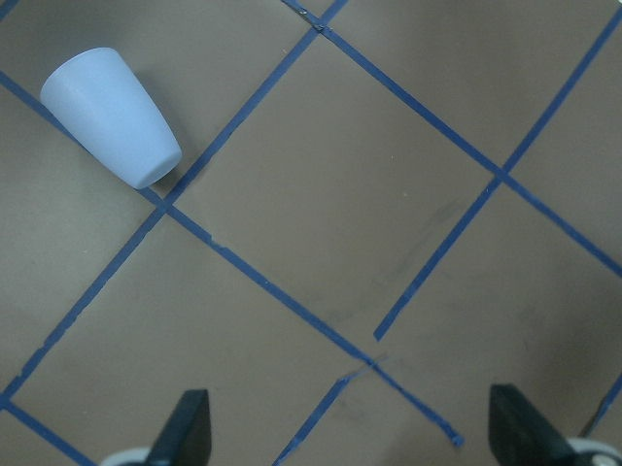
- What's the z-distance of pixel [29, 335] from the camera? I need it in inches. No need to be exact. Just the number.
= 17
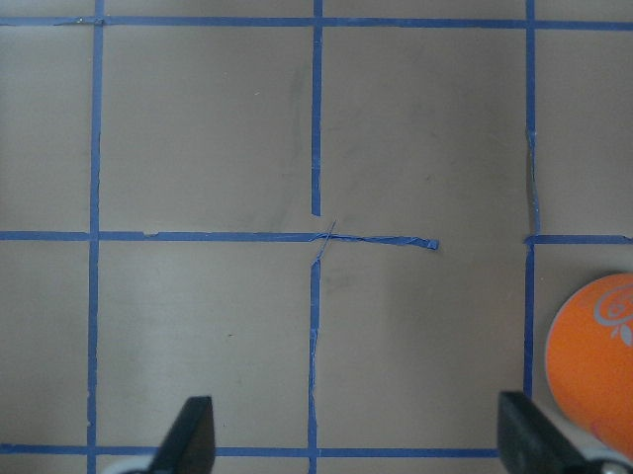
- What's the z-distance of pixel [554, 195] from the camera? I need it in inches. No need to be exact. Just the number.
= 20
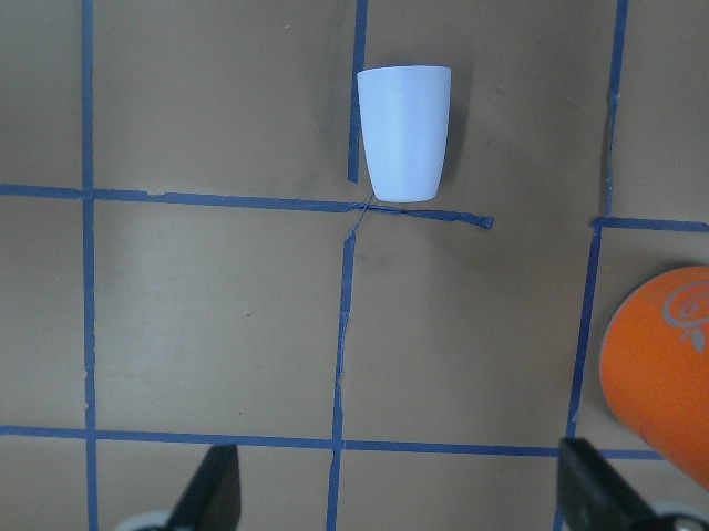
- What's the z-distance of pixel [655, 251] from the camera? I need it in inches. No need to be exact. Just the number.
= 19
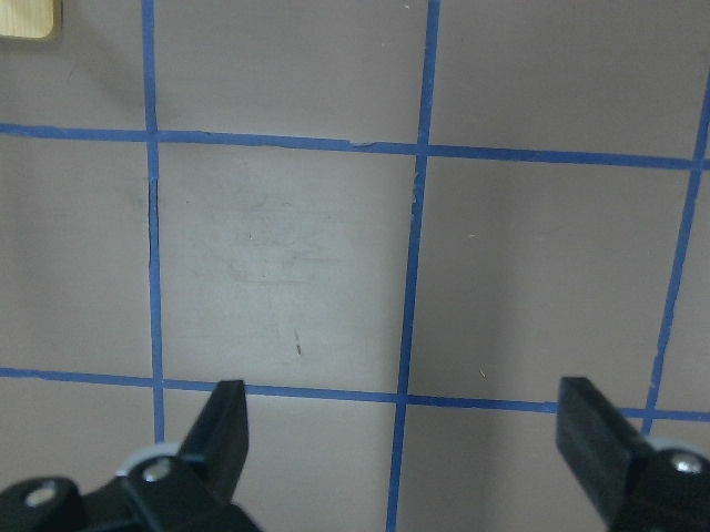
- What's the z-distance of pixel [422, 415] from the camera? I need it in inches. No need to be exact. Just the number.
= 20
